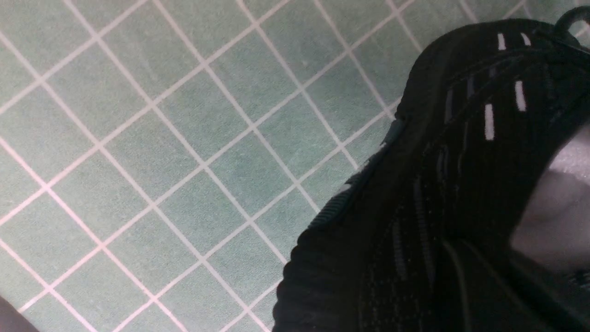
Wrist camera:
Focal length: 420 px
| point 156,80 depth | 9.1 in |
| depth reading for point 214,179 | 9.8 in |
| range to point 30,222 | 9.2 in |
